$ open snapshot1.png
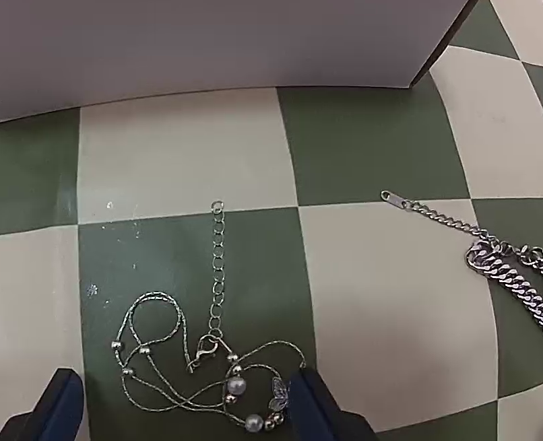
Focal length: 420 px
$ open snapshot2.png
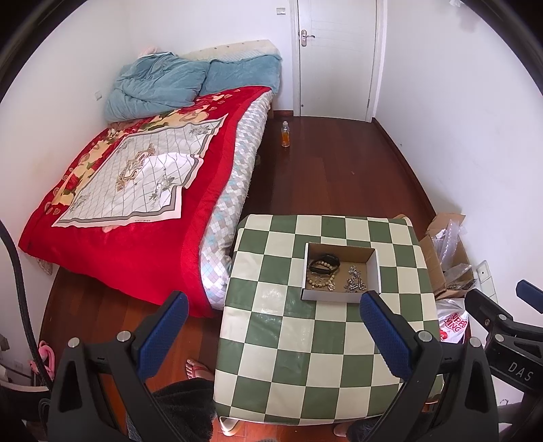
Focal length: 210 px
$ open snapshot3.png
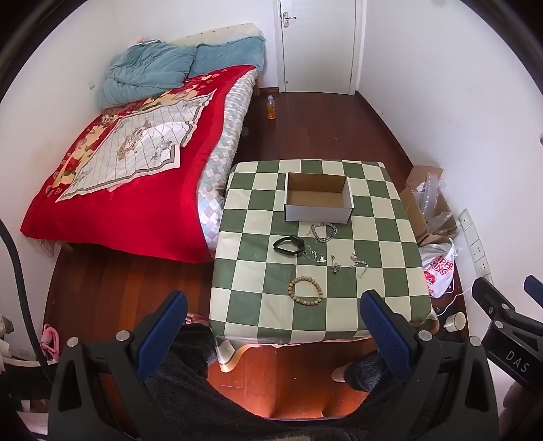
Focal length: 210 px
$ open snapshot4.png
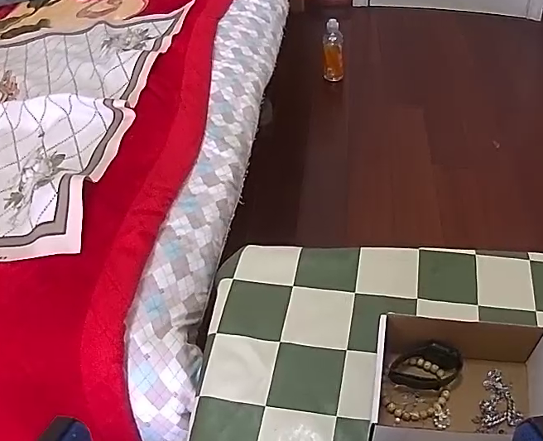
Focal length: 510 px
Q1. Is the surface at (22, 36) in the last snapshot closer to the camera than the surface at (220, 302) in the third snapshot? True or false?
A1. false

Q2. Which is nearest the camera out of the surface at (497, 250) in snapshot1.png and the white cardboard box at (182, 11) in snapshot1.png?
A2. the white cardboard box at (182, 11) in snapshot1.png

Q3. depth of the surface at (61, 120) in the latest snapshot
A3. 84.5 centimetres

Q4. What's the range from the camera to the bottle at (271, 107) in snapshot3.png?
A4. 159.5 centimetres

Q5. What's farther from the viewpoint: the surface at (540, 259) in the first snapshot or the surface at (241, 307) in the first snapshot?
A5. the surface at (540, 259) in the first snapshot

